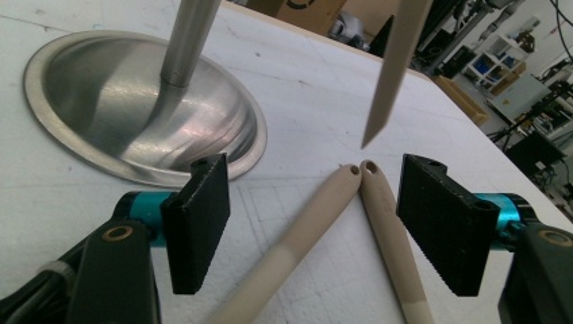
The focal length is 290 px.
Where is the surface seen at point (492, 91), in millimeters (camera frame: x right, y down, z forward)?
(3236, -1091, 4531)

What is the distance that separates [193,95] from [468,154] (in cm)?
43.2

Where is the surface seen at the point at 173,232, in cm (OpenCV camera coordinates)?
(-2.6, 1.7, 6.9)

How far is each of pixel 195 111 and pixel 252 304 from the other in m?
0.121

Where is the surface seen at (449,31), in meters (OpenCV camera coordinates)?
(1.812, -1.429, 3.207)

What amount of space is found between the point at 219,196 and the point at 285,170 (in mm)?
119

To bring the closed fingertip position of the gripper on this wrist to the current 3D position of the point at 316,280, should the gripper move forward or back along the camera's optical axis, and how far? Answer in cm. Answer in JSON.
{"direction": "forward", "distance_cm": 4.9}

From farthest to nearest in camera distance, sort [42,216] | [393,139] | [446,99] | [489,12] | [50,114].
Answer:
[489,12]
[446,99]
[393,139]
[50,114]
[42,216]

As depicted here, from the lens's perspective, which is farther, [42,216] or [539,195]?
[539,195]

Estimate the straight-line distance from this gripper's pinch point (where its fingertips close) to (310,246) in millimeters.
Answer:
64

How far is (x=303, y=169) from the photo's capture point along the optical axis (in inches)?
8.69

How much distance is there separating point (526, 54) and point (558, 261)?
5565mm

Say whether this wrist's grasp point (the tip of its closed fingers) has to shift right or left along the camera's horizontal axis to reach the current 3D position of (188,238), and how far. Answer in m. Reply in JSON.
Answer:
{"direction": "left", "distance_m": 0.034}

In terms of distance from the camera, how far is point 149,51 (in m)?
0.204

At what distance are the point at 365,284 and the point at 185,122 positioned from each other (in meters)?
0.148

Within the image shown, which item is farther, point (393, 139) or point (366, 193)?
point (393, 139)

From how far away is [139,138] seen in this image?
158 millimetres

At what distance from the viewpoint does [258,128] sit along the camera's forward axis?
219mm

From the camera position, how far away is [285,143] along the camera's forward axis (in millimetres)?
231

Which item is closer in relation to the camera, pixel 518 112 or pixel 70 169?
pixel 70 169

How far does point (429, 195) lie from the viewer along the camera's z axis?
0.088m

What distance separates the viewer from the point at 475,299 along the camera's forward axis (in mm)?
221

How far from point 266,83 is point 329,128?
7.4 cm

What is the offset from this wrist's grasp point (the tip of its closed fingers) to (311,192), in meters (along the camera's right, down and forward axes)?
(0.008, 0.016, 0.096)

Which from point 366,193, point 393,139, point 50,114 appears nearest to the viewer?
point 50,114

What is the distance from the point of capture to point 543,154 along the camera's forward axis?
2.419 meters

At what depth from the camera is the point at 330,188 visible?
7.84 inches
